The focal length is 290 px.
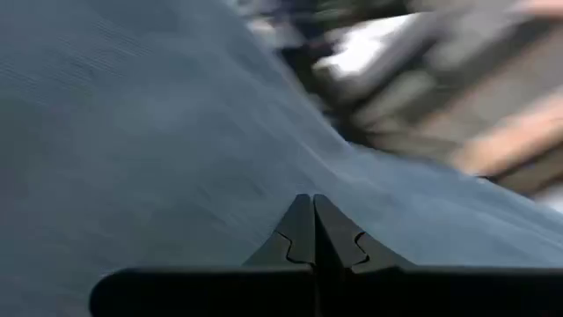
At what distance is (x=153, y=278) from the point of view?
34 millimetres

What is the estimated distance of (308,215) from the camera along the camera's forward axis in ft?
0.276

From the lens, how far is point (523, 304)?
34 millimetres

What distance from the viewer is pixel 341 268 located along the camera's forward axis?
2.47 inches

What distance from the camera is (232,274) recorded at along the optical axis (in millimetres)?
33

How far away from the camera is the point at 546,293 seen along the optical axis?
0.033m

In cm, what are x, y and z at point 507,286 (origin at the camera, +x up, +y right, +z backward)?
(-1.5, 2.6, -3.3)

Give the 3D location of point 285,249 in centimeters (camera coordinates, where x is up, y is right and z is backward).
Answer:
(-2.0, 0.0, -6.4)

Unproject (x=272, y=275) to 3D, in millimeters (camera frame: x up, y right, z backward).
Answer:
(-14, -1, -34)

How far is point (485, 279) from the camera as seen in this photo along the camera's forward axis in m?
0.033

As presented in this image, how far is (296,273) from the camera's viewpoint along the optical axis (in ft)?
0.113

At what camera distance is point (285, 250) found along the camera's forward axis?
63 millimetres
